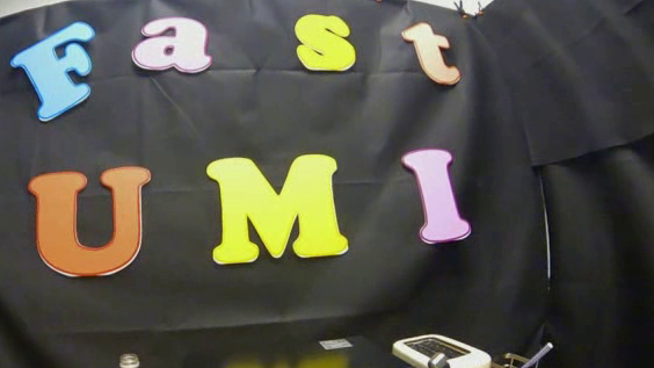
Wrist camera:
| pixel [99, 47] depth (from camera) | 34.4 inches |
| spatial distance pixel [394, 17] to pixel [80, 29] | 40.4 inches |
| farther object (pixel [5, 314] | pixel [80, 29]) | Pixel [80, 29] |
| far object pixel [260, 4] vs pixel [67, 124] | Pixel [260, 4] |
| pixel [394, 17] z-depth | 47.1 inches |
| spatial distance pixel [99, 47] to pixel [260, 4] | 20.5 inches |
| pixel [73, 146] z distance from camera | 30.5 inches |
